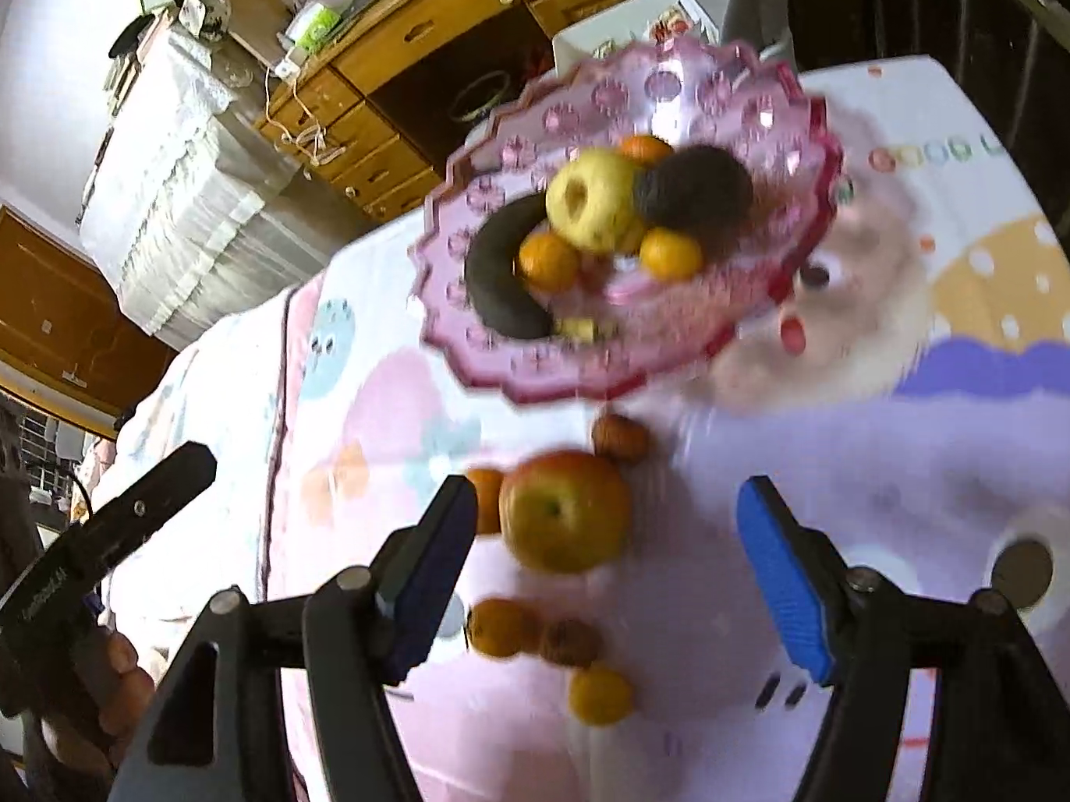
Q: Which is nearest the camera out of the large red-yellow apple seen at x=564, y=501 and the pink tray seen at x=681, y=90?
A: large red-yellow apple
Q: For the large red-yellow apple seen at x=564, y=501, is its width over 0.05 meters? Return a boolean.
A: true
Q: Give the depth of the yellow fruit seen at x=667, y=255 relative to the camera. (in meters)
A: 0.268
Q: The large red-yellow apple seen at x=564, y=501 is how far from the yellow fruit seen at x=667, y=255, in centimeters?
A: 14.7
